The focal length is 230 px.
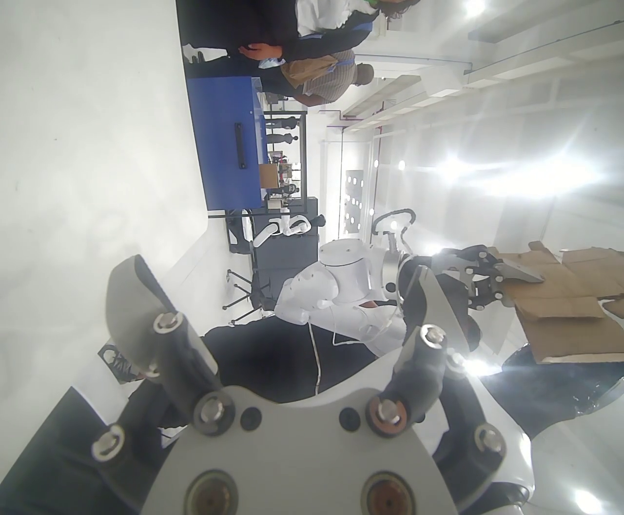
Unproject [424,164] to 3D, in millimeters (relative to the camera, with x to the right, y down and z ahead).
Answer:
(2760, -2104, 5229)

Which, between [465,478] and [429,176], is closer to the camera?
[465,478]

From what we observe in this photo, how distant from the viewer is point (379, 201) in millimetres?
6859

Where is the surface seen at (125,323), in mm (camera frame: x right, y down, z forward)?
(-63, 24, 80)

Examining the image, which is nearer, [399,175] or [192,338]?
[192,338]

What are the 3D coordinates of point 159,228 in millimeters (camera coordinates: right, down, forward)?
(-262, -51, 419)

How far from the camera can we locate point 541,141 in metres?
2.932

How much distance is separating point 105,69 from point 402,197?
256.87 inches

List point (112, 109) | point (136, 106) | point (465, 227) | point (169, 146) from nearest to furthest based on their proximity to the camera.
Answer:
point (112, 109) → point (136, 106) → point (169, 146) → point (465, 227)

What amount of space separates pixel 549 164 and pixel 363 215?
14.400 ft

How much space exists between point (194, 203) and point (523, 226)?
4570 millimetres

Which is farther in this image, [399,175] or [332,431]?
[399,175]

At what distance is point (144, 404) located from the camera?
0.242 feet

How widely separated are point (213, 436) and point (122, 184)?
0.389m

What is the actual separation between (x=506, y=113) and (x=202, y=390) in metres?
5.097

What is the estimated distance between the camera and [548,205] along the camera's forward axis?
2.999m

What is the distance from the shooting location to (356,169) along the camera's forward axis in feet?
22.143

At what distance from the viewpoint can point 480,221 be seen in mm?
4088

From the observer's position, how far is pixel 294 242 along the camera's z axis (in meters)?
4.578

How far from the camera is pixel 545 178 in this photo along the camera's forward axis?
2971 millimetres

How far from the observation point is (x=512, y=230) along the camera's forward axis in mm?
3544

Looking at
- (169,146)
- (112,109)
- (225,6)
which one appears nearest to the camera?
(112,109)

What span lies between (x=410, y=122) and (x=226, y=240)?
16.990 feet
